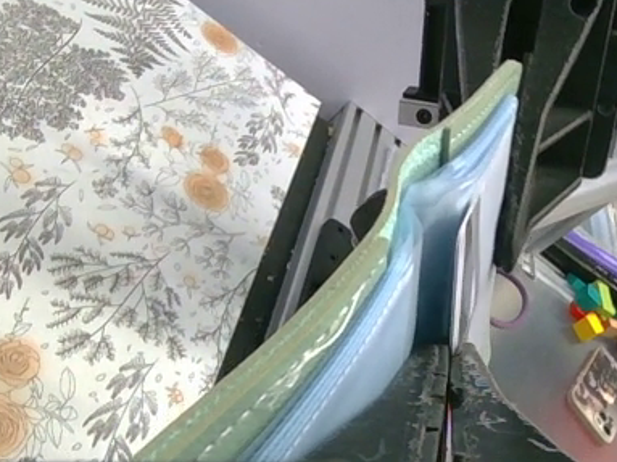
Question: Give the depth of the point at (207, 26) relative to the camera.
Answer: approximately 74.5cm

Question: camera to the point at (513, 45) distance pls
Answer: approximately 19.6cm

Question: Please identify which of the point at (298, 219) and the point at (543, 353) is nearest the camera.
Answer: the point at (298, 219)

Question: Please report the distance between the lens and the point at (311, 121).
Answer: approximately 75.9cm

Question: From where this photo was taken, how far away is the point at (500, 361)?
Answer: approximately 70.5cm

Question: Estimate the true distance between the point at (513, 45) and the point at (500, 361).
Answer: approximately 56.3cm

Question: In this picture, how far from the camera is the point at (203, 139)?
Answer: approximately 64.2cm

